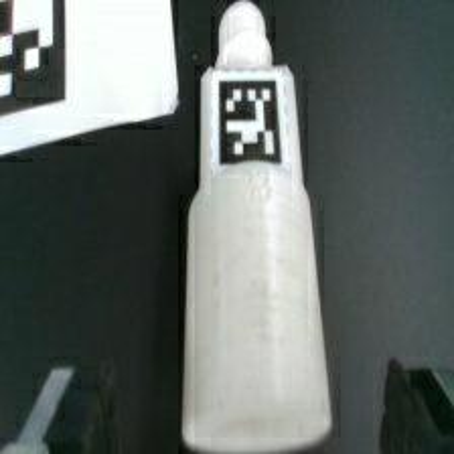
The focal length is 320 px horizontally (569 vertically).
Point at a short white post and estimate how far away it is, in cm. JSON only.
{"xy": [254, 254], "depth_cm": 8.5}
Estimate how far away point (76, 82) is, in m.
0.141
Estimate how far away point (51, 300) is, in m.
0.125
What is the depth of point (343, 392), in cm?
12.2
